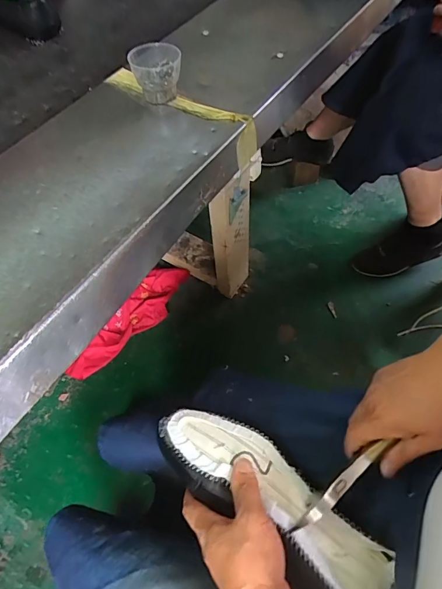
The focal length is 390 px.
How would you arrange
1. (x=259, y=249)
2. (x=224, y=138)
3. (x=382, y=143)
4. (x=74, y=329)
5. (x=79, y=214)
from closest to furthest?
1. (x=74, y=329)
2. (x=79, y=214)
3. (x=224, y=138)
4. (x=382, y=143)
5. (x=259, y=249)

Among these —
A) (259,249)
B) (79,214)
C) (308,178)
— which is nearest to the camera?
(79,214)

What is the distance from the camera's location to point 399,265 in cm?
112.9

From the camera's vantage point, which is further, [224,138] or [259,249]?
[259,249]

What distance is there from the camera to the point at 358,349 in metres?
1.032

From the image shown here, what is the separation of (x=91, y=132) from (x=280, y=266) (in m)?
0.815

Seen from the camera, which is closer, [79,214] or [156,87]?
[79,214]

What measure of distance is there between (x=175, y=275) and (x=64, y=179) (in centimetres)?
69.8

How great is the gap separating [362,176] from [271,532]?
0.841 m

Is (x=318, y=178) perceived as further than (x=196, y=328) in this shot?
Yes

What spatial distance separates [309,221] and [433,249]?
39.2 centimetres

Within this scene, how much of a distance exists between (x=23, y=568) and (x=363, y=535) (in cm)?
82.6

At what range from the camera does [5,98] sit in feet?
2.009

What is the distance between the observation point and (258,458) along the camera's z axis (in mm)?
401

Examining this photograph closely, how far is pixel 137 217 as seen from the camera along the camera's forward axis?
0.402m

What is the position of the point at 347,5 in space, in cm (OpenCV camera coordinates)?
(22.7, -51.8, 69.6)

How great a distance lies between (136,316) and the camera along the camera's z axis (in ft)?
3.666

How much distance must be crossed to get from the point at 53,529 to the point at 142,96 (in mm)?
543

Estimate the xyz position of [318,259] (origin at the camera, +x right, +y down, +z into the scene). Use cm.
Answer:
(30.2, -10.8, 120.9)

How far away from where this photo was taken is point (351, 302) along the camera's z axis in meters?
1.123

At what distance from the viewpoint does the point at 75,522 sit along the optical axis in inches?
17.66

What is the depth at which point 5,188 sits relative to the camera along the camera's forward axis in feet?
1.428

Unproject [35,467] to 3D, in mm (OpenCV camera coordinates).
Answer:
(-450, 422, 945)
